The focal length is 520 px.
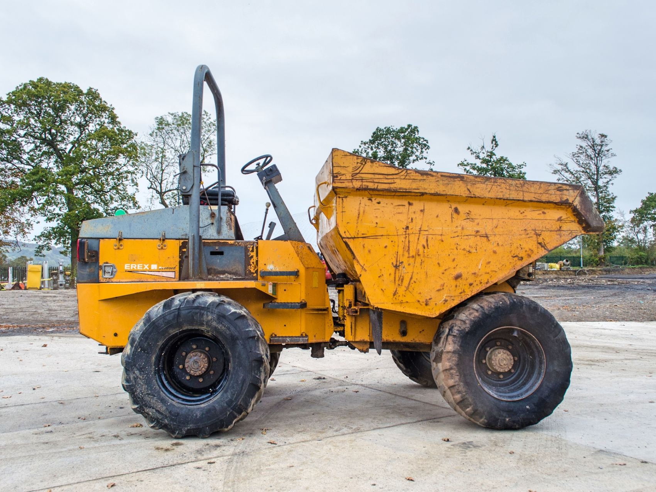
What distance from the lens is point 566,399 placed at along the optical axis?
17.7 ft

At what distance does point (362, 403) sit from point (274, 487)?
2.36m

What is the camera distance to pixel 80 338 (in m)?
10.8

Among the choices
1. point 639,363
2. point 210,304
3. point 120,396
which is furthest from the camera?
point 639,363

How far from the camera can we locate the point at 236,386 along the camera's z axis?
161 inches

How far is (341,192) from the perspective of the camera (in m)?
4.30

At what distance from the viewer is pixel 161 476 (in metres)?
3.28

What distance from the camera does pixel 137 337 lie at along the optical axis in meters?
4.12

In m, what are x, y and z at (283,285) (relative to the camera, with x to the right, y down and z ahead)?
(-0.42, 0.37, 4.82)

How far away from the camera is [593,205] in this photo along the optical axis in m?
4.73

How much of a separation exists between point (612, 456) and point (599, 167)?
55778 millimetres

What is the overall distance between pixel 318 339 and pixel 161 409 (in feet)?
5.06

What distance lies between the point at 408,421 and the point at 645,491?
76.5 inches

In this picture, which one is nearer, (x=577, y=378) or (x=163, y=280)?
(x=163, y=280)

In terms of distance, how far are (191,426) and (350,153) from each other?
8.26 ft

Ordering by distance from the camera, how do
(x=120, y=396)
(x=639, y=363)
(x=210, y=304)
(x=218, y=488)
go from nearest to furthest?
(x=218, y=488) < (x=210, y=304) < (x=120, y=396) < (x=639, y=363)

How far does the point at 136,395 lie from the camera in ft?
13.3

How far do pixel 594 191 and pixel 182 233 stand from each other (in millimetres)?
55418

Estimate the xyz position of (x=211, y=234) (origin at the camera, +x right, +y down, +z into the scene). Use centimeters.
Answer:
(-108, -10, 477)

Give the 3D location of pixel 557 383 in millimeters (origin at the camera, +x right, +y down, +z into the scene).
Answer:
(1934, 1159, 4350)

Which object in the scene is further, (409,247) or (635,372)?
(635,372)

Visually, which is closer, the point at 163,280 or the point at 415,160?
the point at 163,280

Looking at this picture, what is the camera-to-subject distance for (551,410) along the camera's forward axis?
170 inches
